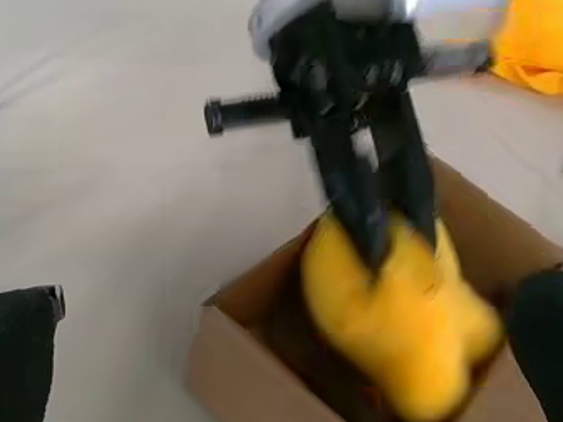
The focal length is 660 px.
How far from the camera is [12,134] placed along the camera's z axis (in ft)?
1.359

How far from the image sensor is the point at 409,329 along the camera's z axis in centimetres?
25.2

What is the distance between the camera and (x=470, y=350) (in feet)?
0.861

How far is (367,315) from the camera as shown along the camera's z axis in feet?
0.830

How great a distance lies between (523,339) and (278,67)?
173 millimetres

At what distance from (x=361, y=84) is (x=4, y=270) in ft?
0.698

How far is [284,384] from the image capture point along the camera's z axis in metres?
0.233

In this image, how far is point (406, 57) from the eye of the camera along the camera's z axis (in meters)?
0.233

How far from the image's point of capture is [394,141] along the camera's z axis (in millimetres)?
263

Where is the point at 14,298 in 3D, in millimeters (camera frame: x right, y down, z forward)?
(-36, 12, 87)

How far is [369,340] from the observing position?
0.837ft

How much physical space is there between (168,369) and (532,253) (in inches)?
6.88

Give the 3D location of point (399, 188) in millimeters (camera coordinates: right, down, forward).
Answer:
(46, -8, 263)

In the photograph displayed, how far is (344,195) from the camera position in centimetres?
24.5

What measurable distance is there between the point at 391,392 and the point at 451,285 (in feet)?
0.163

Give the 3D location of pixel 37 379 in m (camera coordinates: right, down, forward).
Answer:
(-0.034, 0.023, 0.088)
